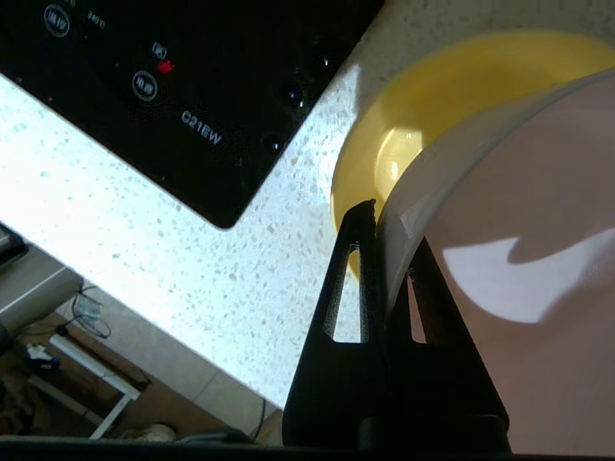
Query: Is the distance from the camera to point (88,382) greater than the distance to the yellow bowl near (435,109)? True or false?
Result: True.
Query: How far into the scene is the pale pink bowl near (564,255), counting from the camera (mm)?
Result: Approximately 164 millimeters.
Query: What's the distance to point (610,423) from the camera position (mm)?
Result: Looks like 142 millimeters.
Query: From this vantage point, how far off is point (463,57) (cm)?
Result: 15.9 centimeters or so.
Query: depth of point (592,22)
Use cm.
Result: Estimated at 15.1 centimeters.
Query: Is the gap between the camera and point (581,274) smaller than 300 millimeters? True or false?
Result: True.
